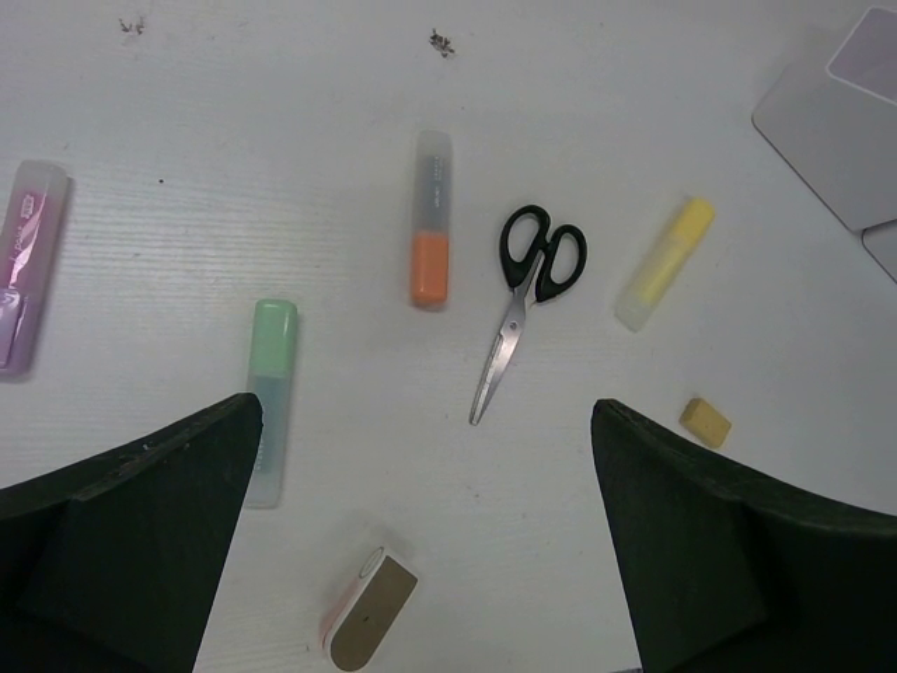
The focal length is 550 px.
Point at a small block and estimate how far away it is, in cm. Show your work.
Pixel: (367, 610)
Endpoints: (344, 597), (390, 626)
Size in pixels = √((390 - 344)² + (626 - 597)²) = 54 px
Physical size ≈ 3.0 cm
Depth = focal length · physical size / size in pixels = 550 · 3.0 / 54 = 30.6 cm
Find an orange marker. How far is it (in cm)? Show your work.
Pixel: (430, 239)
Endpoints: (412, 219), (448, 220)
Size in pixels = √((448 - 412)² + (220 - 219)²) = 36 px
Physical size ≈ 2.4 cm
Depth = focal length · physical size / size in pixels = 550 · 2.4 / 36 = 36.7 cm
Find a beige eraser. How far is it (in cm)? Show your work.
Pixel: (704, 422)
Endpoints: (685, 405), (725, 440)
Size in pixels = √((725 - 685)² + (440 - 405)²) = 53 px
Physical size ≈ 3.8 cm
Depth = focal length · physical size / size in pixels = 550 · 3.8 / 53 = 39.4 cm
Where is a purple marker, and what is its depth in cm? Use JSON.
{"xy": [28, 258], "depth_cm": 28.7}
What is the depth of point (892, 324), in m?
0.48
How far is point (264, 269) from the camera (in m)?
0.33
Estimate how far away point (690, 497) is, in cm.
9.0
